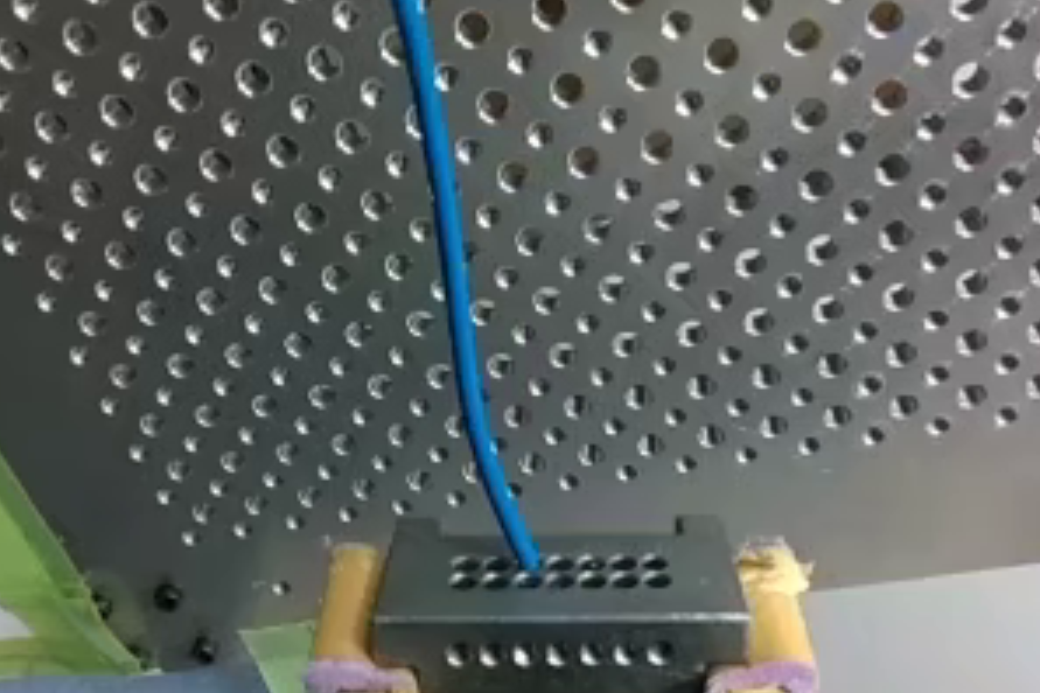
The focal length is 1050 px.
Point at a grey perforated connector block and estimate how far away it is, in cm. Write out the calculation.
Position in the image: (593, 631)
Endpoints: (376, 610), (744, 610)
Size in the image = 744 - 376 = 368 px
Actual size: about 3.4 cm
Distance from the camera = focal length * actual size / size in the image = 1050 * 3.4 / 368 = 9.7 cm
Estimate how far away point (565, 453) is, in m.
0.35
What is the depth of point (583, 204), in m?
0.29
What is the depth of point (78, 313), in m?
0.32
